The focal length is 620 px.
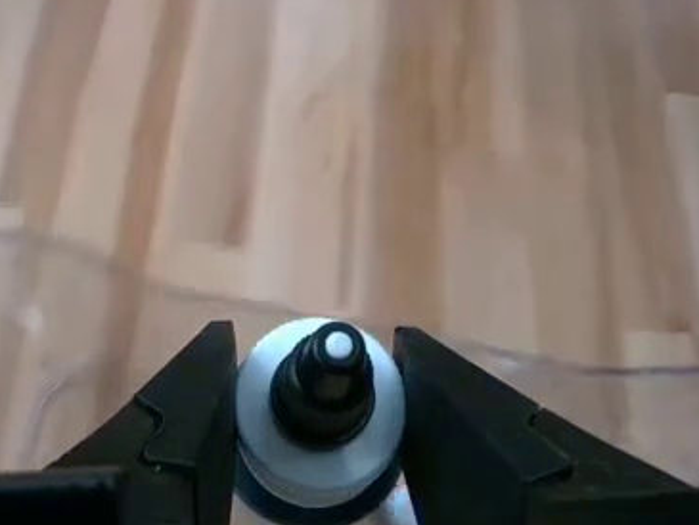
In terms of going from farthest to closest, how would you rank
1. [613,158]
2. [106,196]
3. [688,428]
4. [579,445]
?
1. [613,158]
2. [688,428]
3. [106,196]
4. [579,445]

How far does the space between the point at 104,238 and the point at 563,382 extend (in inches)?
8.46

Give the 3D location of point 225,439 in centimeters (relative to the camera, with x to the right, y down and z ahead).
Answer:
(-1.4, 1.9, 6.7)

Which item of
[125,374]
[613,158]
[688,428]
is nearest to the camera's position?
[125,374]

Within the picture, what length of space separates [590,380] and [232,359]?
243mm

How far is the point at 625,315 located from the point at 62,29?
1.016ft

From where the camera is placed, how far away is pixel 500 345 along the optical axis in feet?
0.951

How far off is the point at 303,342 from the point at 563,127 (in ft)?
0.977

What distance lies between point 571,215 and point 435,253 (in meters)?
0.077

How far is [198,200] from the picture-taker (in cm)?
28.0

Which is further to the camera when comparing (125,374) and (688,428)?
(688,428)

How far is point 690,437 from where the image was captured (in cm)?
29.6

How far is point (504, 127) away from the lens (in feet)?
1.101

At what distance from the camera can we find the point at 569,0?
1.247ft

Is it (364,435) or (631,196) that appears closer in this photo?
(364,435)

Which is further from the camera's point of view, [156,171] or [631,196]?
[631,196]

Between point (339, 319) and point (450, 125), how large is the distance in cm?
12.2

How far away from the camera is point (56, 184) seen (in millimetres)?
266

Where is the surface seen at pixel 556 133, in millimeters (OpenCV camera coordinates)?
(108, -69, 342)

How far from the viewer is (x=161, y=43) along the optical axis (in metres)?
0.306

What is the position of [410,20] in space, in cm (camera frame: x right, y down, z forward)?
(3.3, -13.5, 34.8)

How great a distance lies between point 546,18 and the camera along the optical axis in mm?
371

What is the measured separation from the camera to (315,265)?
0.283 meters
